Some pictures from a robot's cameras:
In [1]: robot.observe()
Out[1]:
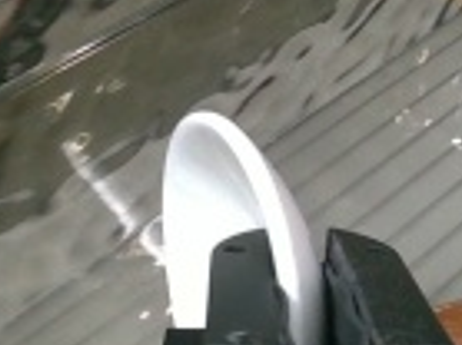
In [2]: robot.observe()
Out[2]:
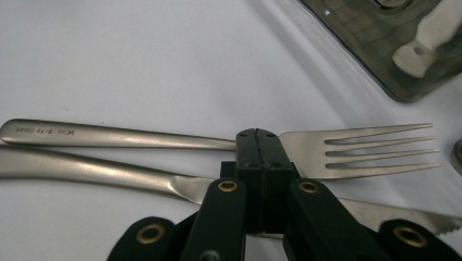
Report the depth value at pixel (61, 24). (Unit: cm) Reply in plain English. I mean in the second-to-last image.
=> Its depth is about 17.3 cm.
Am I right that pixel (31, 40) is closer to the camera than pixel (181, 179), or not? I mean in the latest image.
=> No
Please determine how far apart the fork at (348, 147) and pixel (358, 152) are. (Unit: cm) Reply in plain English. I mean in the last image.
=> Best guess: 0.7 cm.
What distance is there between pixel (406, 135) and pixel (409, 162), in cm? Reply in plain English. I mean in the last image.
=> It comes to 1.4 cm.
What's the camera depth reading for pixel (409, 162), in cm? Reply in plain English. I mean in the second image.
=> It's 10.9 cm away.
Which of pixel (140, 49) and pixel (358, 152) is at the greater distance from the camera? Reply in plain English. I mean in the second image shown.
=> It's pixel (140, 49).
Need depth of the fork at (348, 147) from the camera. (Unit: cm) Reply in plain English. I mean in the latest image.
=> Somewhere near 10.8 cm.
